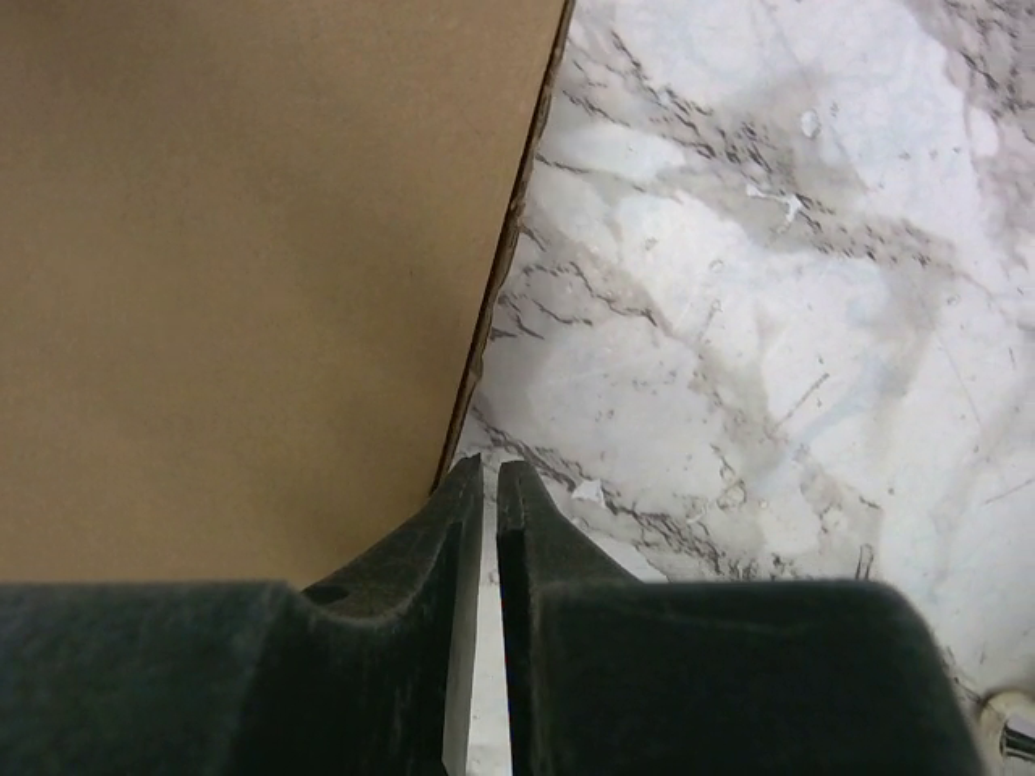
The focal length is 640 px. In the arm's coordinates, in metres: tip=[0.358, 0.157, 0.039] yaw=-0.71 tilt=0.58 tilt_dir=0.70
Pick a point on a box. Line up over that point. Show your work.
Box: pixel (261, 194)
Spot straight below the gripper: (484, 434)
Gap right in the image ≈ -0.041 m
Gap up in the image ≈ 0.061 m
Image right, in the arm's axes = (cos(yaw), sin(yaw)) = (cos(-0.71), sin(-0.71)) = (0.758, -0.652)
Image up, in the arm's axes = (-sin(yaw), cos(yaw)) = (0.652, 0.758)
Move = gap right × image right + gap up × image up = -0.041 × (0.758, -0.652) + 0.061 × (0.652, 0.758) = (0.009, 0.073) m
Target = tip + move = (0.358, 0.157) + (0.009, 0.073) = (0.367, 0.230) m
Distance to move = √(0.009² + 0.073²) = 0.074 m
Already lined up (within 0.02 m)? 0.074 ≥ 0.02, so no
